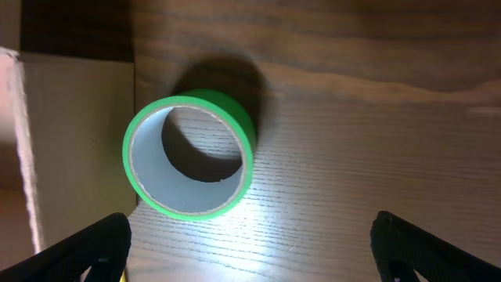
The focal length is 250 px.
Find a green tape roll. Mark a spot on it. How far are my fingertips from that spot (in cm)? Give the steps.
Where the fingertips would meet: at (247, 233), depth ≈ 9.5 cm
Green tape roll: at (189, 199), depth ≈ 19.8 cm
Forward = object depth − fingertip depth = 19.8 − 9.5 = 10.3 cm
Right of the fingertips ≈ -4.6 cm
Down from the fingertips ≈ 1.1 cm
Distance = √(forward² + right² + down²) = √(10.3² + (-4.6)² + 1.1²) = 11.3 cm
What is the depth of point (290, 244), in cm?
23.7
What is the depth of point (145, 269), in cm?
26.1
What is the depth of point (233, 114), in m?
0.168
